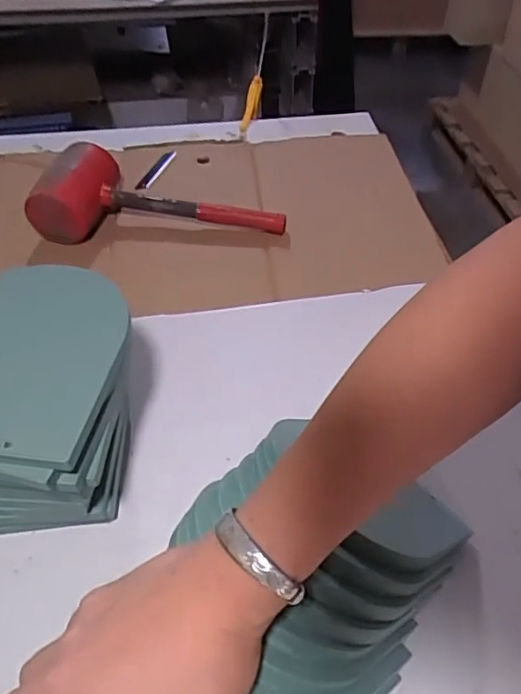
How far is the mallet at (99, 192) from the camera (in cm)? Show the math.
Opposite edges: (31, 226), (284, 215)
Real span: about 32.9 cm
Apparent span = sqrt((284 - 31)^2 + (226 - 215)^2) = 253 px
Focal length: about 560 px
Distance from the camera = focal length * real span / apparent span = 560 * 32.9 / 253 = 72.8 cm
